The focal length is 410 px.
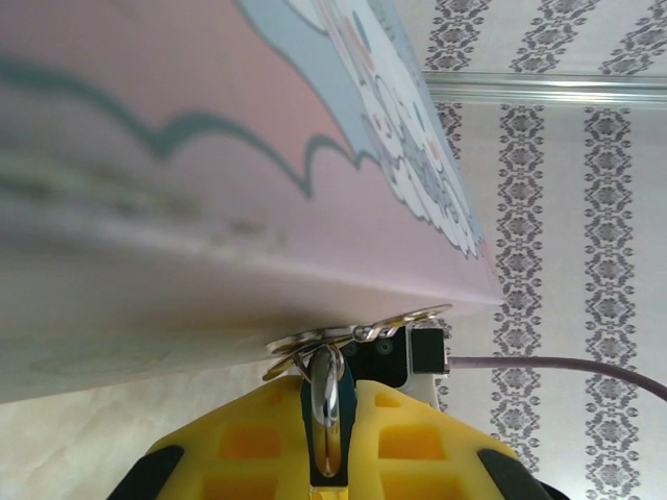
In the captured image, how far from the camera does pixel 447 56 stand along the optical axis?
65.5cm

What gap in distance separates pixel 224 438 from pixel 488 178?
0.694m

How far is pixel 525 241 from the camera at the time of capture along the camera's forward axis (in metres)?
0.657

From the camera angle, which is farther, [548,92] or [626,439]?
[548,92]

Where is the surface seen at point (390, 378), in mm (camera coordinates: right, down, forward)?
(32, 62, 204)

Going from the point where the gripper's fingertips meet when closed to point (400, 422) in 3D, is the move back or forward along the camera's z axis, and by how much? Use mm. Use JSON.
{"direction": "back", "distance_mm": 21}

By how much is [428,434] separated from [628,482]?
719 millimetres

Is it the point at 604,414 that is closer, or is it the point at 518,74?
the point at 604,414

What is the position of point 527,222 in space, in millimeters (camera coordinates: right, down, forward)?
(326, -50, 661)

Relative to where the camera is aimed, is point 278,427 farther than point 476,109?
No

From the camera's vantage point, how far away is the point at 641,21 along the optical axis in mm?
548

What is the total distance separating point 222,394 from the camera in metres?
0.337

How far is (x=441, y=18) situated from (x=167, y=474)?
0.663 m

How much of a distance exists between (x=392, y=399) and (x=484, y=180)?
2.193 ft

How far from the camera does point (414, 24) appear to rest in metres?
0.594

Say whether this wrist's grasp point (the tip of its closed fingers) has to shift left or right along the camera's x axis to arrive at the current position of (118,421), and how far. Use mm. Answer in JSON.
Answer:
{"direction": "left", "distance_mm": 102}

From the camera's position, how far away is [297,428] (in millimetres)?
70

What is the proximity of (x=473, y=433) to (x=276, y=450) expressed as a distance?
33mm

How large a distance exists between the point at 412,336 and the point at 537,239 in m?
0.537

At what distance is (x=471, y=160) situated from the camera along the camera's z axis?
0.691 meters

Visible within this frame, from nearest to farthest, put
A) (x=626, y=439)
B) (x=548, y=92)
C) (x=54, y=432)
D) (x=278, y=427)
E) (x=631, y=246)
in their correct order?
(x=278, y=427)
(x=54, y=432)
(x=626, y=439)
(x=631, y=246)
(x=548, y=92)

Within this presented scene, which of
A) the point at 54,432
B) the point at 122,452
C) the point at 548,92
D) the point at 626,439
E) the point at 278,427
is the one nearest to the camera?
the point at 278,427

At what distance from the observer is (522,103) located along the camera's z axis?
2.280 ft

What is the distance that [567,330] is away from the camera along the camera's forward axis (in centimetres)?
62.4

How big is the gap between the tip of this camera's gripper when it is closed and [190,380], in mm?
210

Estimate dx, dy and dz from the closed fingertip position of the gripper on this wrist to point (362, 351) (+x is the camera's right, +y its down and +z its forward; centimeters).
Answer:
(1.8, 1.6, 11.8)

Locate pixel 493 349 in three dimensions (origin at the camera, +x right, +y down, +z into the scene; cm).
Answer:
(25.9, 14.9, 63.3)
